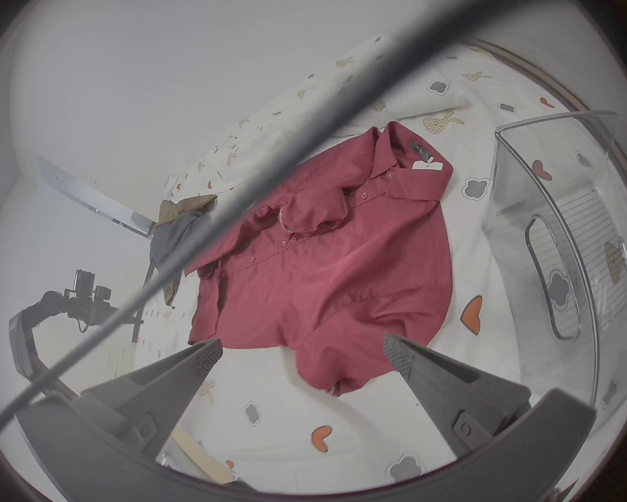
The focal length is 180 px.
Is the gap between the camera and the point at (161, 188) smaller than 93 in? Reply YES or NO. YES
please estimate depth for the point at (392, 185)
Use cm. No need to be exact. Close to 27 cm.
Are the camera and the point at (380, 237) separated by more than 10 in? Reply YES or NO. NO
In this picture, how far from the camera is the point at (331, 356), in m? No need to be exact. I'd say 0.17 m.
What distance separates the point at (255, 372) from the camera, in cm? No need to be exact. It's roughly 29 cm from the lens.
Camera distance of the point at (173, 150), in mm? The camera is 996 mm from the point at (173, 150).
